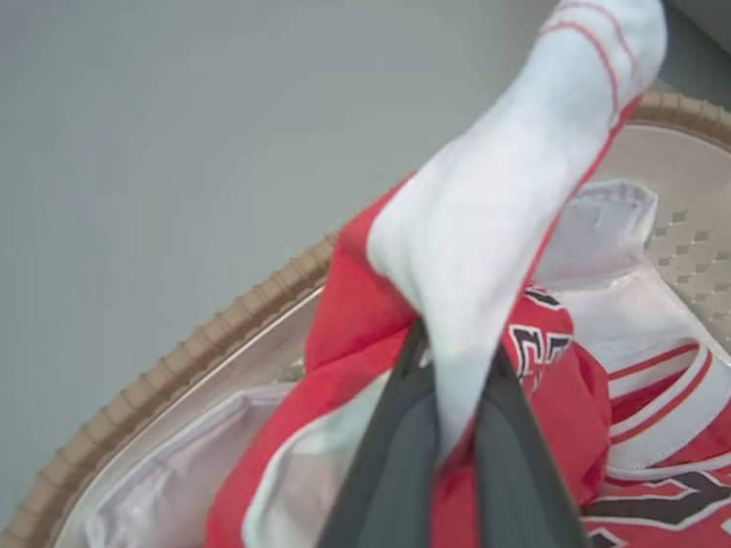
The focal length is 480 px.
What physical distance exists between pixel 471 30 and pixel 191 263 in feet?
0.90

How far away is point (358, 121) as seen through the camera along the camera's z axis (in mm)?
360

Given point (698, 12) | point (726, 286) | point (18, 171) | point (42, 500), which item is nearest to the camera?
point (42, 500)

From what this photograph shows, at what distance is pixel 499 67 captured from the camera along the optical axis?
14.38 inches

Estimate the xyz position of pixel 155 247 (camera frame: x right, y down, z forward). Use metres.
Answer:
(-0.139, -0.017, 0.343)

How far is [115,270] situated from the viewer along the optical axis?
341 mm

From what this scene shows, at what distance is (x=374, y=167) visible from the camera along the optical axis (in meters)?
0.35

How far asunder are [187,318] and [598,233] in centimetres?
25.7

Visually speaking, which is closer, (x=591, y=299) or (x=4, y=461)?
(x=591, y=299)

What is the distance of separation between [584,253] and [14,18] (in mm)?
462

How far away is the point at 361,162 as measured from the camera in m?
0.35

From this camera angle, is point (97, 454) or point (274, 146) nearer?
point (97, 454)

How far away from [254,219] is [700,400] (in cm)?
28.7

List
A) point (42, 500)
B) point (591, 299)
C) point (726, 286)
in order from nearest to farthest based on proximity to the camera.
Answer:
point (42, 500), point (726, 286), point (591, 299)

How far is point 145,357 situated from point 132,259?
0.223 feet

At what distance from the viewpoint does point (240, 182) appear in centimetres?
35.3

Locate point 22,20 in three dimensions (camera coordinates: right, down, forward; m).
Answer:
(-0.263, -0.195, 0.408)

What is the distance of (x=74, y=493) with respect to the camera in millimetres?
152

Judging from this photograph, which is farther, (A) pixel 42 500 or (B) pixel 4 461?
(B) pixel 4 461

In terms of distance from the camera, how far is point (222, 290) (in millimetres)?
331

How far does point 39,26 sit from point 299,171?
24.1 centimetres

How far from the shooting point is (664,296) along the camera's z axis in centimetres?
22.8

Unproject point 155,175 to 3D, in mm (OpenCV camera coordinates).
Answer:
(-144, -68, 359)
